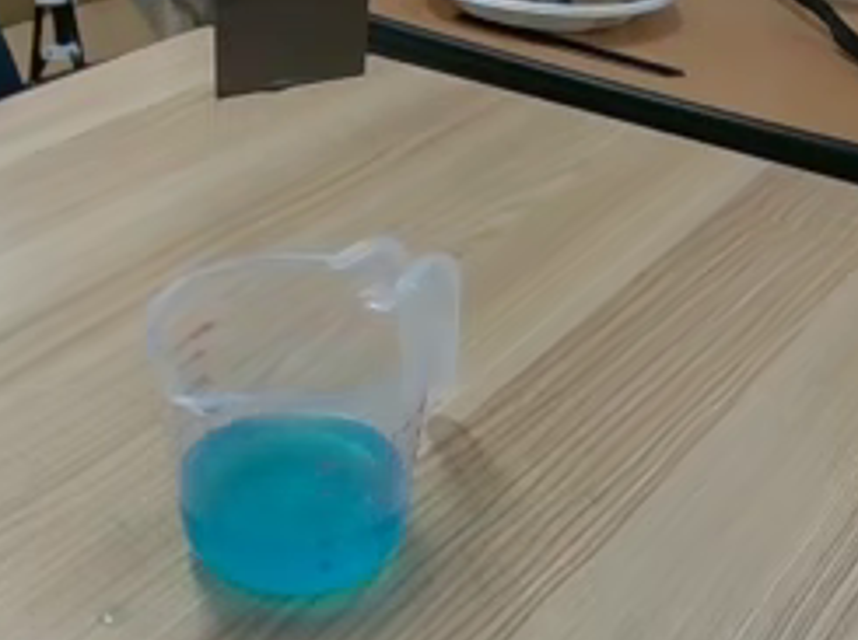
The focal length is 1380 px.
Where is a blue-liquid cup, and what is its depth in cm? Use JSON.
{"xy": [306, 365], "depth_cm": 48.2}
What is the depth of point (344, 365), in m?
0.481
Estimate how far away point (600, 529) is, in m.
0.481
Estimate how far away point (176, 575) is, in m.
0.455
